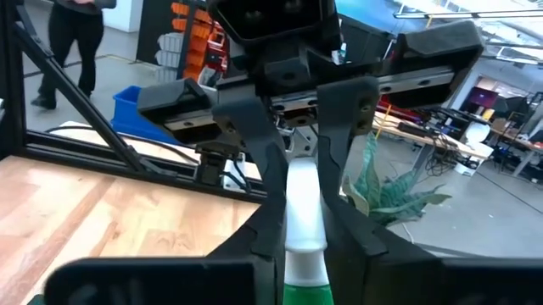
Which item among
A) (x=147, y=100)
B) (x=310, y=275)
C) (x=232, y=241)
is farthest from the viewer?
(x=147, y=100)

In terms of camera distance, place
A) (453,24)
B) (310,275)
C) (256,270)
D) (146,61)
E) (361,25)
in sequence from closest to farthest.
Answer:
(256,270)
(310,275)
(453,24)
(146,61)
(361,25)

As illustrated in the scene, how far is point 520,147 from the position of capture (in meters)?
4.72

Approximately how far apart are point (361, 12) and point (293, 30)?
5.08 m

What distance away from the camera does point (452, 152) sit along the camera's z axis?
2.53 meters

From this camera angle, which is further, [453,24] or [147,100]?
[147,100]

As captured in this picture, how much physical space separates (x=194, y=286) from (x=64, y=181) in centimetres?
57.6

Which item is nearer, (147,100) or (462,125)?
(147,100)

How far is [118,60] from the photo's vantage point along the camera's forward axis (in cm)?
402.6

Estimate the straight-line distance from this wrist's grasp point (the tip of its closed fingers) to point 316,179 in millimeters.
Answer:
11

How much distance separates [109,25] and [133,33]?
0.46m

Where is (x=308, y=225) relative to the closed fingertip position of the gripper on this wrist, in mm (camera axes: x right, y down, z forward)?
(1, 6, -16)

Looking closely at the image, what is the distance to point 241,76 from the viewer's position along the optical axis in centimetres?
15.6

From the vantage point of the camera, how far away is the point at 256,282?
0.122ft

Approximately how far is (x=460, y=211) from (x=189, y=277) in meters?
3.86

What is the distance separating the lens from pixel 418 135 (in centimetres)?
236.1

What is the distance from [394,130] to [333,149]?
2376 mm

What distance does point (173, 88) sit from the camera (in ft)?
0.52

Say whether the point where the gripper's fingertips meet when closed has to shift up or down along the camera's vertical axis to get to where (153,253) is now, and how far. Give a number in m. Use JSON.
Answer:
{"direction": "down", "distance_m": 0.131}

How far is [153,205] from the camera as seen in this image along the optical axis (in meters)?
0.50

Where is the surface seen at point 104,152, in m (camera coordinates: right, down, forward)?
(-0.347, -0.003, 0.562)

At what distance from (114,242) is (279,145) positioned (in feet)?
1.24

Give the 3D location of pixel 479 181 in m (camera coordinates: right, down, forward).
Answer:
(3.400, 0.449, 4.485)

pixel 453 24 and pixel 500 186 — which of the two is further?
pixel 500 186

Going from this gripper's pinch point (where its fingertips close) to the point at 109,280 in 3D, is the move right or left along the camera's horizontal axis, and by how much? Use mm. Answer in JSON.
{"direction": "left", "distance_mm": 32}

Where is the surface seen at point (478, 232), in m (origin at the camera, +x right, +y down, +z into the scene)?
(2.123, 0.807, 2.811)

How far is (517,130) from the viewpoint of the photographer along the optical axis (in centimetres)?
461.8
